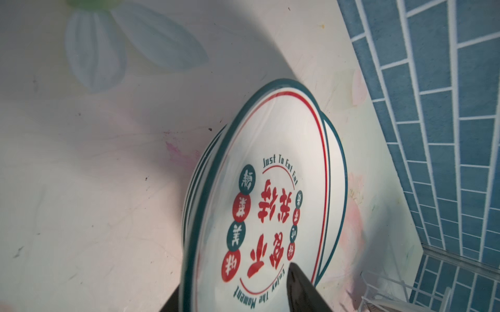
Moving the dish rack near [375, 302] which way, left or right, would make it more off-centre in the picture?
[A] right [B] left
A
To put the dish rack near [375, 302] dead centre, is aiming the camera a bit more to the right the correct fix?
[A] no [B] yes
B
